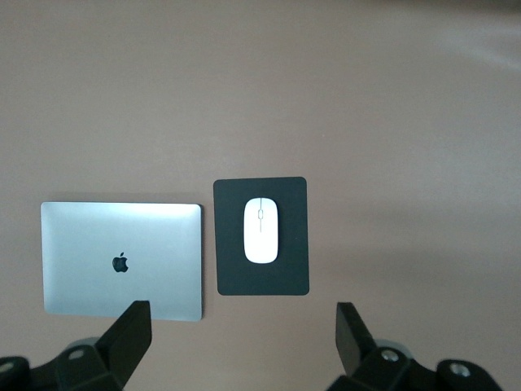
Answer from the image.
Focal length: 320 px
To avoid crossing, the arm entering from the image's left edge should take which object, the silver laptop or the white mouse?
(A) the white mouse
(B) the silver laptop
(B)
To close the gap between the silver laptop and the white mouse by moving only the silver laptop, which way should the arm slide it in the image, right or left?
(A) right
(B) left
(A)
